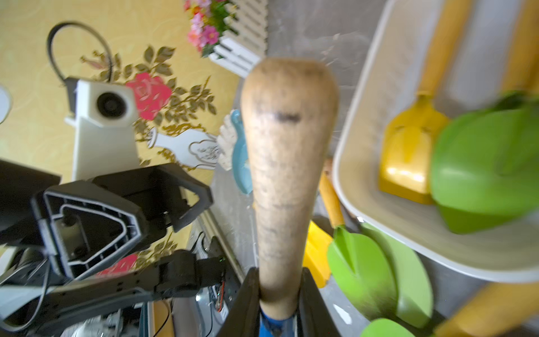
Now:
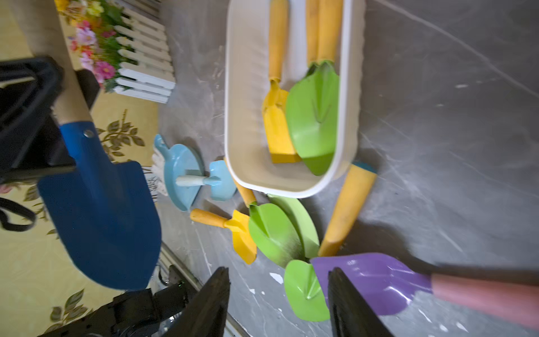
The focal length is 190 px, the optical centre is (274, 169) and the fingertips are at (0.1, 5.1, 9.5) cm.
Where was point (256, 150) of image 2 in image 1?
[362, 168]
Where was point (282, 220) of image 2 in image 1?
[378, 261]
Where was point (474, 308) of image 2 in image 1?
out of view
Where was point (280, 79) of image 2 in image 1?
[434, 96]
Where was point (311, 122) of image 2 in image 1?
[485, 169]
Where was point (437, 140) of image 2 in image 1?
out of view
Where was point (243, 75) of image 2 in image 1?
[380, 79]
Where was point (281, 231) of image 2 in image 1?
[373, 274]
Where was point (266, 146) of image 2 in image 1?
[376, 167]
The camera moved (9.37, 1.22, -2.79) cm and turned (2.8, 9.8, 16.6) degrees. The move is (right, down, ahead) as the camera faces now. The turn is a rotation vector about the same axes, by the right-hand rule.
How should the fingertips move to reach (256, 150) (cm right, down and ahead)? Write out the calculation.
In image 1: (362, 168)
Lens distortion: small
Without the rotation = (362, 168) rotated by (-2.8, -9.8, -16.6) degrees = (323, 158)
Disparity in x = 323 - 256 = 67 px
Pixels from centre = 323 - 274 = 49 px
Depth = (focal length * move right - pixels from centre * move ahead) / disparity = (190 * 9.37 - 49 * (-2.79)) / 67 = (1780.3 - (-136.71)) / 67 = 1917.01 / 67 = 28.6 cm
Right of the camera ≈ -2.8 cm
Down from the camera ≈ -2.6 cm
From the fingertips = (right, down, depth) - fingertips = (-2.8, -2.6, 28.6) - (0.1, 5.1, 9.5) = (-2.9, -7.7, 19.1) cm
Between the fingers? no
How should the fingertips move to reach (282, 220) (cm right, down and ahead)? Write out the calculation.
In image 1: (378, 261)
Lens distortion: small
Without the rotation = (378, 261) rotated by (-2.8, -9.8, -16.6) degrees = (362, 237)
Disparity in x = 362 - 282 = 80 px
Pixels from centre = 362 - 274 = 88 px
Depth = (focal length * move right - pixels from centre * move ahead) / disparity = (190 * 9.37 - 88 * (-2.79)) / 80 = (1780.3 - (-245.52)) / 80 = 2025.82 / 80 = 25.3 cm
Right of the camera ≈ 1.0 cm
Down from the camera ≈ 6.3 cm
From the fingertips = (right, down, depth) - fingertips = (1.0, 6.3, 25.3) - (0.1, 5.1, 9.5) = (0.9, 1.2, 15.8) cm
Between the fingers? no
